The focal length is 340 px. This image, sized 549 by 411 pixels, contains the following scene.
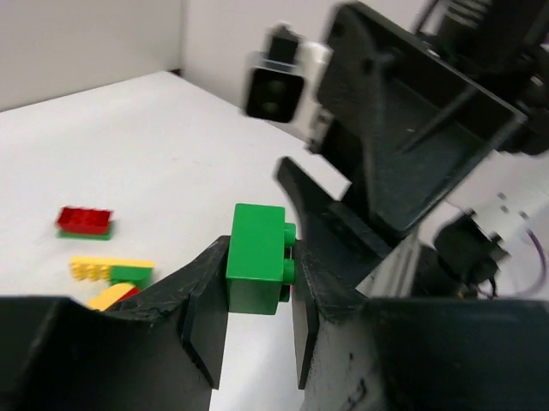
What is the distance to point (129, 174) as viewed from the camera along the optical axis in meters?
0.579

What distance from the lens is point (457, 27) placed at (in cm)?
20.3

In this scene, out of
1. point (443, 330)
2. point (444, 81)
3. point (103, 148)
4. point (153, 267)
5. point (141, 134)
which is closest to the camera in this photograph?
point (443, 330)

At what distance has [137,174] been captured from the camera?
58.5 centimetres

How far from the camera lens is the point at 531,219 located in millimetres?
418

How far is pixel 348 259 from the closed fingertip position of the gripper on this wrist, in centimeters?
7.5

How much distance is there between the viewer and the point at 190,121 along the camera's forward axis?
0.762 m

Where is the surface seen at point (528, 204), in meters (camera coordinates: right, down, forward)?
(0.319, -0.006, 0.417)

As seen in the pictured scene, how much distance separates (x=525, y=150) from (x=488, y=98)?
0.527 feet

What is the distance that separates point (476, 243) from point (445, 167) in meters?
0.384

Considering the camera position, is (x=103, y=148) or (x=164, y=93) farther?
(x=164, y=93)

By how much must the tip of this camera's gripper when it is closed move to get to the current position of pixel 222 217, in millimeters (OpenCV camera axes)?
(-80, -1, 411)

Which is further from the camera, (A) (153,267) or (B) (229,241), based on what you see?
(A) (153,267)

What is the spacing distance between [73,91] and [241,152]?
15.15 inches

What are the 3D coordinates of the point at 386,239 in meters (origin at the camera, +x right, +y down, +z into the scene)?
(0.071, 0.019, 0.212)

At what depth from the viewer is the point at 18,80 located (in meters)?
0.610

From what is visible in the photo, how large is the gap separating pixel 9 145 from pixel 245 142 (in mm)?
430

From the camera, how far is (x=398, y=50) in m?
0.158

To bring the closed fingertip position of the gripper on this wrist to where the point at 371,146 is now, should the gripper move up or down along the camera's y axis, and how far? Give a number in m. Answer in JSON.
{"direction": "up", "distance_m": 0.041}

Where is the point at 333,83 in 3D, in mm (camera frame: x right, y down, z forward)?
(34, -72, 193)

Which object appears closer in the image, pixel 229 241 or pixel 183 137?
pixel 229 241

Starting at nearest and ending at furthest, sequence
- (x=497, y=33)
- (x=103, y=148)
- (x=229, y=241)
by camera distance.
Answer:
(x=229, y=241), (x=497, y=33), (x=103, y=148)

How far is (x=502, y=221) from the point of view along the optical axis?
1.417ft

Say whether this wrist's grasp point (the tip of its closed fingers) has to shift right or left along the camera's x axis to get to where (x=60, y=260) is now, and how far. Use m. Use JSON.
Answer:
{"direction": "left", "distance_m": 0.267}

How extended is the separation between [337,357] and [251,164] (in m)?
0.678

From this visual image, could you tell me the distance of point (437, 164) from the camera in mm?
129

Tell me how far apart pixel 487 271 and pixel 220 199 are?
42.0 centimetres
